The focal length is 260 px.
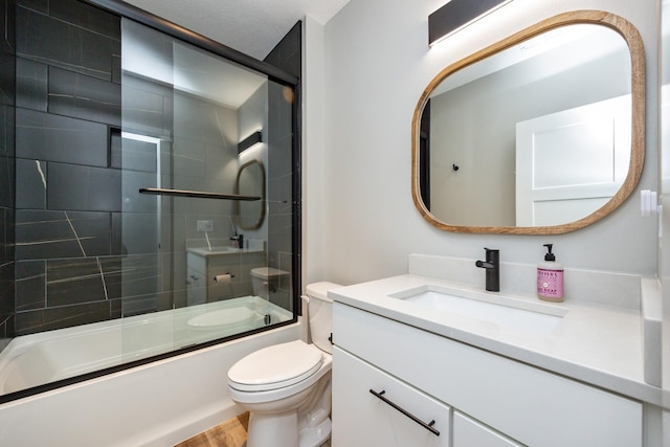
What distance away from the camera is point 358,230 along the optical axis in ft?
5.39

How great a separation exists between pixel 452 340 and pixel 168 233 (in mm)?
1899

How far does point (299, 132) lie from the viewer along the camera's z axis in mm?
1927

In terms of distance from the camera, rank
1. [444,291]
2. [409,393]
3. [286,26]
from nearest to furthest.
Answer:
[409,393], [444,291], [286,26]

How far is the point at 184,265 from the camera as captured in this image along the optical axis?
6.26 ft

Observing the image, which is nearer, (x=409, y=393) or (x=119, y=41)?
(x=409, y=393)

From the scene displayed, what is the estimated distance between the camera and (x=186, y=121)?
1838 millimetres

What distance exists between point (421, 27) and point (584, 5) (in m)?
0.64

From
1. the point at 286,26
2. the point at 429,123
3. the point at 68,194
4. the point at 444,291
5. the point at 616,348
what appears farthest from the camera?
the point at 286,26

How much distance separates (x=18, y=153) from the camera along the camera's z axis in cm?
148

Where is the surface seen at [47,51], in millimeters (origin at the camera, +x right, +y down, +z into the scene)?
(-1736, -1037, 1582)

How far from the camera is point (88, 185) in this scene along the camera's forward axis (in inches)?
66.2

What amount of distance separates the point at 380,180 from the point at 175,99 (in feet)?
4.91

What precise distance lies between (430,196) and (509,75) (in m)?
0.56

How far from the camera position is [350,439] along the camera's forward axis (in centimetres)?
93

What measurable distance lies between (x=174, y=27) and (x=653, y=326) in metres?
2.20

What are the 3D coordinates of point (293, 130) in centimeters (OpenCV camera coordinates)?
(-31, -70, 197)

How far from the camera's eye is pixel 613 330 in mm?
610

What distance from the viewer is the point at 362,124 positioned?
161 cm

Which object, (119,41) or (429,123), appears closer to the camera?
(429,123)

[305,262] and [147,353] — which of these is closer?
[147,353]

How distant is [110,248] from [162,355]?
0.86 m

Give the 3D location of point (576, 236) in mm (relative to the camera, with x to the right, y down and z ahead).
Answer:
(800, 42, 868)
